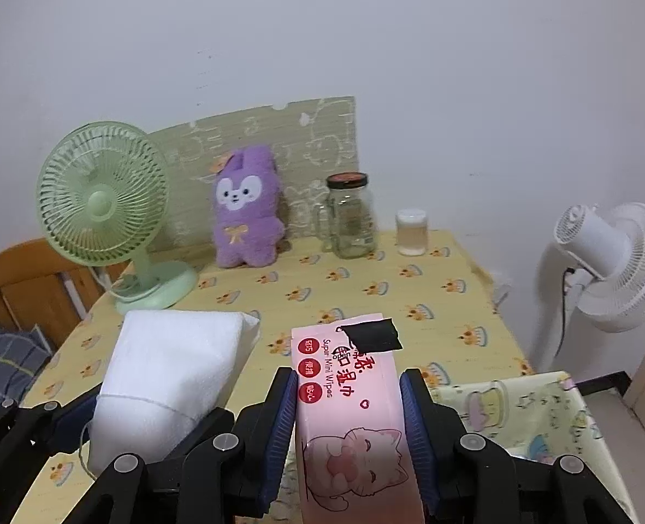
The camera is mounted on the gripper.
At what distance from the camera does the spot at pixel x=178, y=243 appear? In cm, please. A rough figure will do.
71 cm, roughly.
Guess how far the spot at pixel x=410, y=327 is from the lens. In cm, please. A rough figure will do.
The camera is 40 cm from the spot at pixel x=410, y=327.
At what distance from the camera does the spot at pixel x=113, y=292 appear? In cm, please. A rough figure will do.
Roughly 58 cm.
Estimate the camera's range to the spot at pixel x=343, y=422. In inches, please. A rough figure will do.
Close to 4 in.
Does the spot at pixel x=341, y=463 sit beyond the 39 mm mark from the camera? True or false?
True.
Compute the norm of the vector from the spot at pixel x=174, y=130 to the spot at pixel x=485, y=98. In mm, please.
Somewhere around 613 mm.
